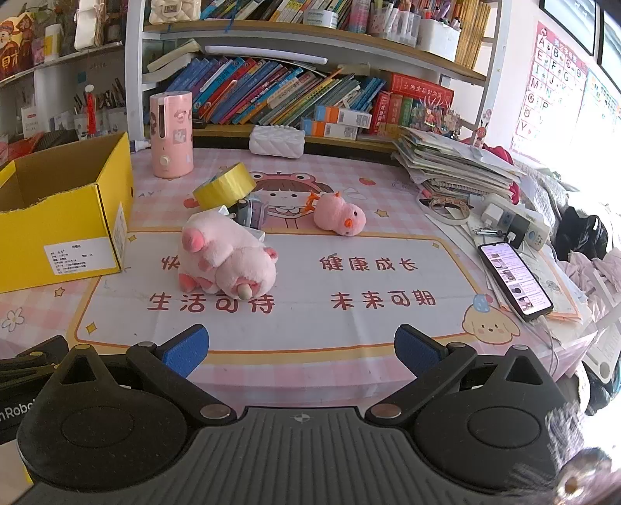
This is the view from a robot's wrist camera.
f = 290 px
Question: How much is the distance from point 177,246 to the open yellow cardboard box at 58,233?
Answer: 15.9 cm

Question: How much is the distance from the white quilted pouch at 276,140 to the power strip at 536,234?
Answer: 60.1 cm

Question: How much is the distance from the small pink plush chick at 342,218 to the large pink plush pig at 225,256?
Answer: 19.1 cm

Question: How much is the distance from the gold tape roll at 225,185 to point 148,284?
Answer: 16.3 cm

Question: How much is the distance from point 424,237 to the phone at 514,282?
Answer: 17.2 cm

Question: How much is the distance from point 269,213 to point 297,65?
Answer: 46.8 cm

Question: What's the difference between how far the white quilted pouch at 276,140 is and how far the open yellow cardboard box at 58,233 is from the camera?
Answer: 37.1 cm

Question: What's the camera depth reading for the gold tape roll at 225,185?
Answer: 36.8 cm

